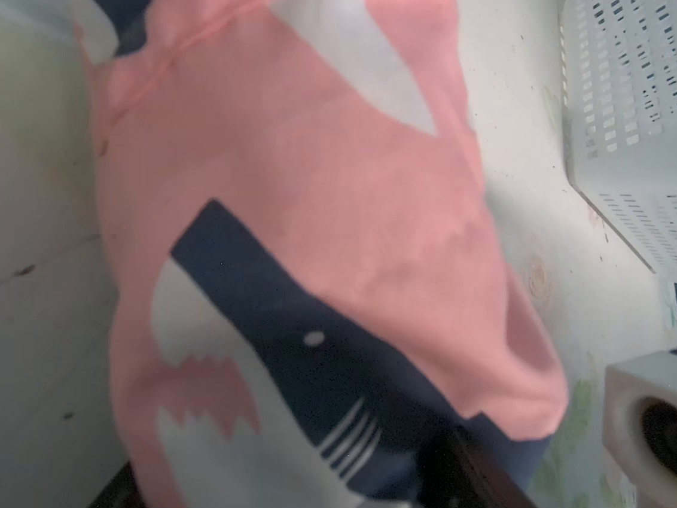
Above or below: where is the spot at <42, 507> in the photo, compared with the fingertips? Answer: below
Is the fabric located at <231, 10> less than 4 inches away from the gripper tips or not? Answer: yes
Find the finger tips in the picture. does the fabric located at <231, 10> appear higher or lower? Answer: higher
